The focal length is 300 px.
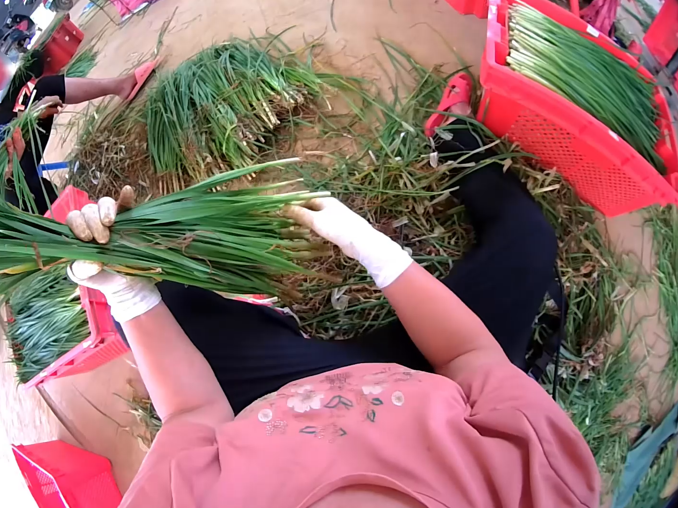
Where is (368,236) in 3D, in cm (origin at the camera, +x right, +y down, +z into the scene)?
(3.8, -2.2, 37.7)

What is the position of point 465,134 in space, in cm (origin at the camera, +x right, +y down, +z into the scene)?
(30.2, -26.9, 60.0)

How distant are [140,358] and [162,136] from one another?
0.777 metres

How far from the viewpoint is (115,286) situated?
0.810 feet

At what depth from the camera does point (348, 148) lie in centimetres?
73.5

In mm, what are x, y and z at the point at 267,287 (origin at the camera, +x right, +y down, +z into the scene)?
(-101, 48, 413)

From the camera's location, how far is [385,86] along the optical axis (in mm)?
748

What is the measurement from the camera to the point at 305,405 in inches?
9.49

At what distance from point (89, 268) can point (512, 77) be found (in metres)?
0.696

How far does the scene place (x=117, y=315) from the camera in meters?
0.262

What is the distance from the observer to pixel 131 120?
33.07 inches

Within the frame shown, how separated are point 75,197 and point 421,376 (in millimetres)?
781

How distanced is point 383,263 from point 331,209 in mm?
102

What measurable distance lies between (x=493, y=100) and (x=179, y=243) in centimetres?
61.4

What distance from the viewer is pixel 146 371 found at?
0.271 metres

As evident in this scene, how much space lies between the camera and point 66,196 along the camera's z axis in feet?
1.620

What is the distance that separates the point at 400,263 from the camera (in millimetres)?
363

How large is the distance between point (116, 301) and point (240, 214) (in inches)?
7.40
